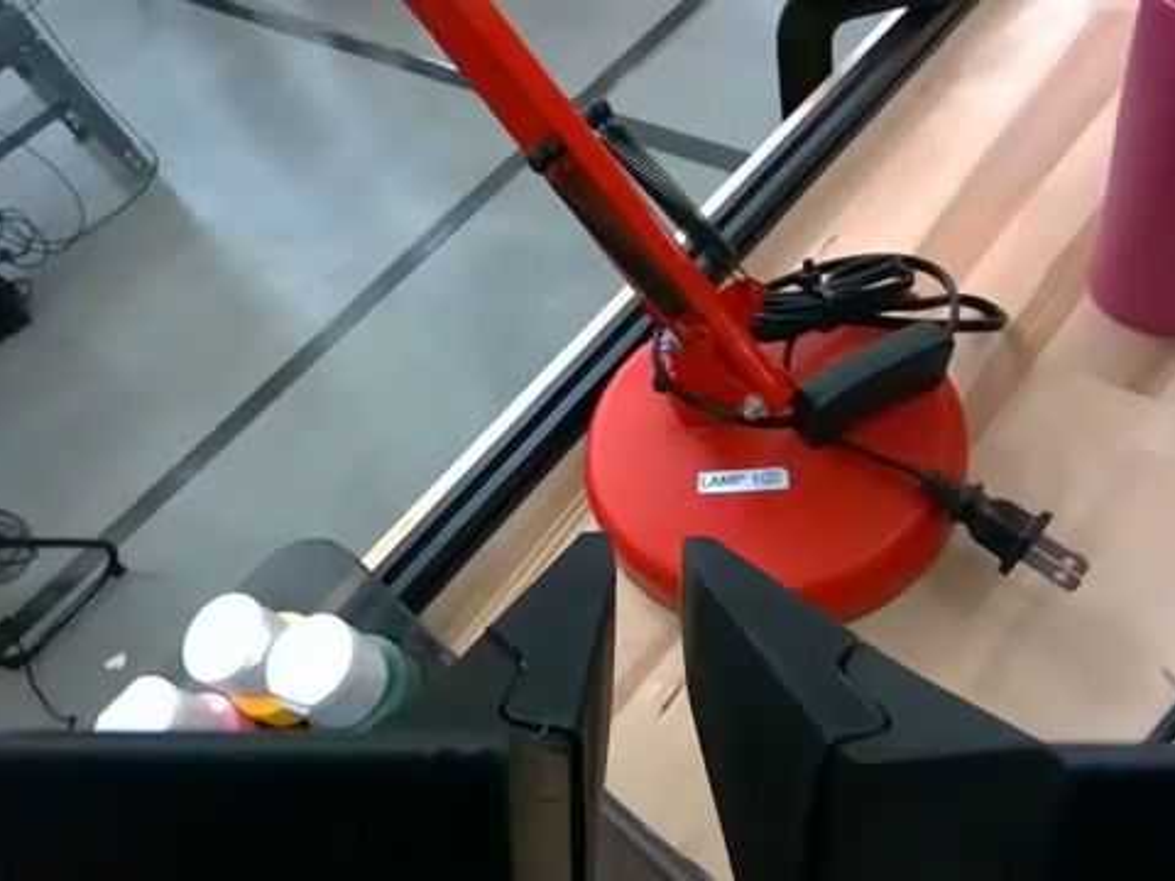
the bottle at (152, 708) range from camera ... 22.5cm
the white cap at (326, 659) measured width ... 3.5cm
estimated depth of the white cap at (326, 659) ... 21.8cm
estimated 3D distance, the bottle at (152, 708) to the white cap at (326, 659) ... 5.6cm
